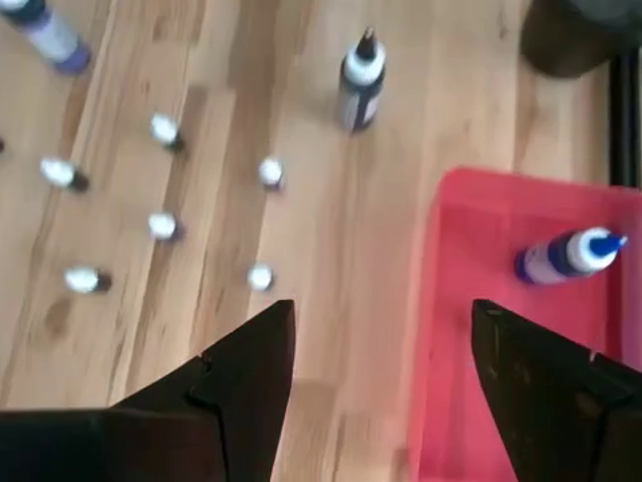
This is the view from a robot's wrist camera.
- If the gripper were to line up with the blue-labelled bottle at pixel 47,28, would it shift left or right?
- Left
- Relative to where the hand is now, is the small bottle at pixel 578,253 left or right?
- Right
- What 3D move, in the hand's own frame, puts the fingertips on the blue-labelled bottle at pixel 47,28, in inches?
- Left by 9.8 in, then up by 3.7 in, then forward by 11.1 in
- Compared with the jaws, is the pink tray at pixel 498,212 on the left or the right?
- Right
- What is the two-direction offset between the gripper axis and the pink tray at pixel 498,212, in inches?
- Right by 5.0 in, then down by 2.3 in
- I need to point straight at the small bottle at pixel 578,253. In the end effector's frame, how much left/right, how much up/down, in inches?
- Right by 5.8 in, then down by 2.2 in
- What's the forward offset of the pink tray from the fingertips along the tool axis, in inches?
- Approximately 11.3 in
